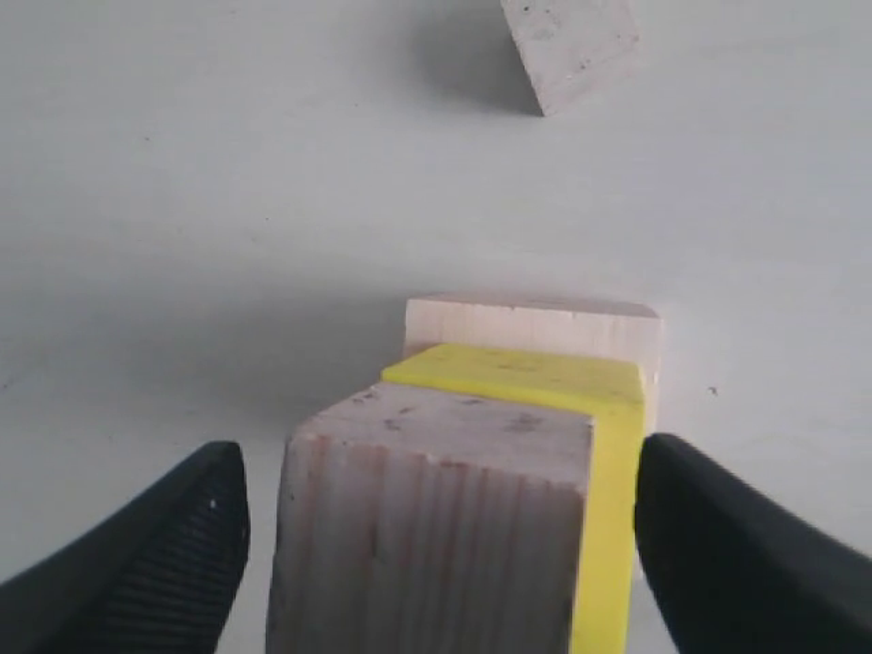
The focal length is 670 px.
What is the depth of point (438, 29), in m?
0.293
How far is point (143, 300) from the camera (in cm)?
33.9
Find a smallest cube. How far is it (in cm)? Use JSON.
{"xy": [571, 52], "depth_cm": 24.0}
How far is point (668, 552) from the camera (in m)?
0.109
